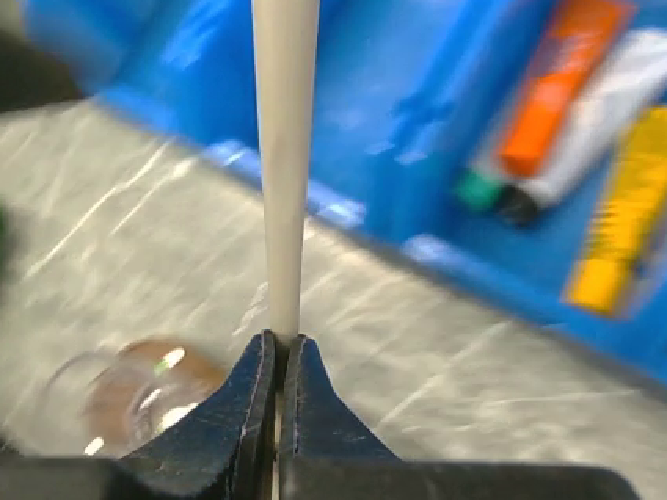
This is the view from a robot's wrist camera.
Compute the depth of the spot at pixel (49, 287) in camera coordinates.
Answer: Approx. 50.5 cm
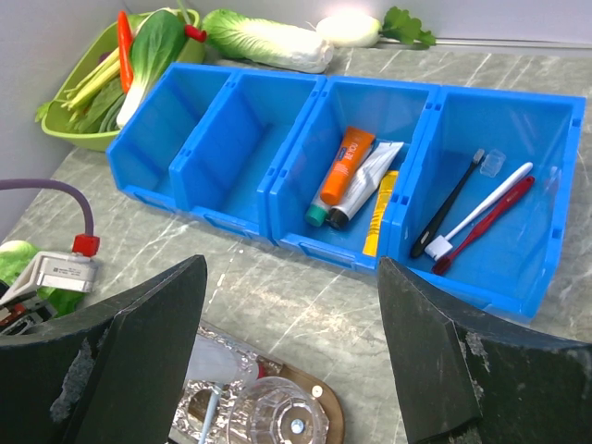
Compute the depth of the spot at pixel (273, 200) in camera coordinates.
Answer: Approx. 44.5 cm
